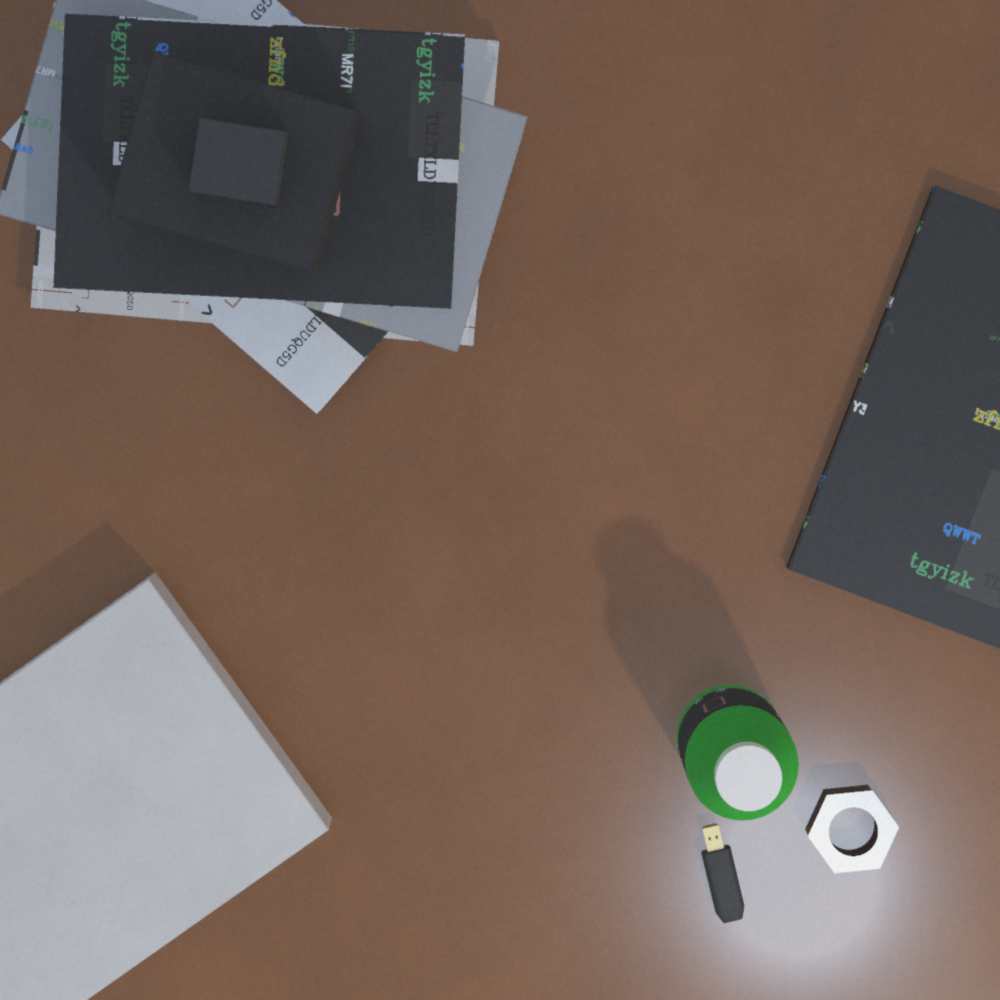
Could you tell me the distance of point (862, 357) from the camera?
65.67 inches

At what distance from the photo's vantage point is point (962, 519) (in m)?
1.664

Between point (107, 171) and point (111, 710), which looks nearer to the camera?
point (107, 171)

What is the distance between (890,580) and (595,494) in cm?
15.0

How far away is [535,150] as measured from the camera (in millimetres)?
1661

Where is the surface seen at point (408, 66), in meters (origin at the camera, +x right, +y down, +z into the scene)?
(-0.041, -0.196, 1.535)

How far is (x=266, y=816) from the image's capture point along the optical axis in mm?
1648

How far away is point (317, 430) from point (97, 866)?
23.8cm

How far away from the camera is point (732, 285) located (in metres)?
1.665

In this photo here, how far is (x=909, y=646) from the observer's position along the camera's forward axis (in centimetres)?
167.9

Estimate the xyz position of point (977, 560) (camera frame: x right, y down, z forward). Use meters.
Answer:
(0.234, 0.030, 1.665)

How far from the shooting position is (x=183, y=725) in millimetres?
1645

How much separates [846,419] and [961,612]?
110 mm

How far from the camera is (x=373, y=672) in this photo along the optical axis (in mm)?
1679

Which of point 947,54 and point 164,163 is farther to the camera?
point 947,54

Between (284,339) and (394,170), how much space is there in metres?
0.125

